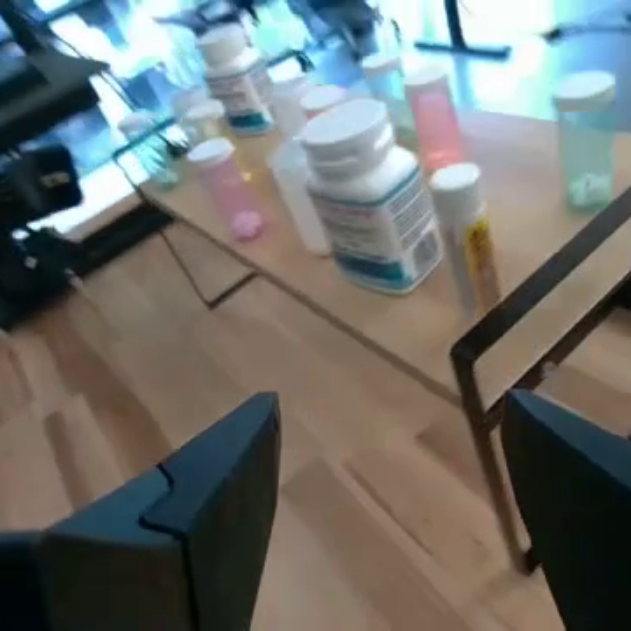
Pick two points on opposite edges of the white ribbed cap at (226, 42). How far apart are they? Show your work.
Real size ≈ 3.8 cm
Edge pixels: (202, 55), (244, 34)
Apparent size = √((244 − 202)² + (55 − 34)²) = 47 px
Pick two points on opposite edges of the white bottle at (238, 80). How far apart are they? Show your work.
Real size ≈ 5.0 cm
Edge pixels: (209, 88), (267, 73)
Apparent size = √((267 − 209)² + (88 − 73)²) = 60 px
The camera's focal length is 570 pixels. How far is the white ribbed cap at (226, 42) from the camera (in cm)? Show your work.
Depth = focal length × real size ÷ apparent size = 570 × 3.8 ÷ 47 = 46.1 cm
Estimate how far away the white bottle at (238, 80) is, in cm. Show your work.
Depth = focal length × real size ÷ apparent size = 570 × 5.0 ÷ 60 = 47.5 cm
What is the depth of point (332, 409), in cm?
44.2
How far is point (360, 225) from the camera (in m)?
0.26
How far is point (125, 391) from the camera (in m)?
0.53
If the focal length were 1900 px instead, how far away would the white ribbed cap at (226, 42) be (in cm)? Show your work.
Depth = focal length × real size ÷ apparent size = 1900 × 3.8 ÷ 47 = 153.6 cm
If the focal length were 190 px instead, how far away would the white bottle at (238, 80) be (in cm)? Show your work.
Depth = focal length × real size ÷ apparent size = 190 × 5.0 ÷ 60 = 15.8 cm
